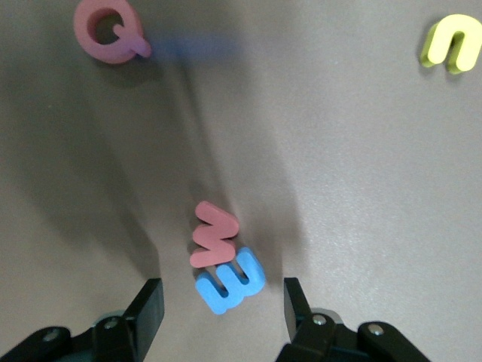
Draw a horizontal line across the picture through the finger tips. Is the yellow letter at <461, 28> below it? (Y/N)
N.
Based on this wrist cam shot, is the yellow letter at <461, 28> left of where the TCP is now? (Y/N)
N.
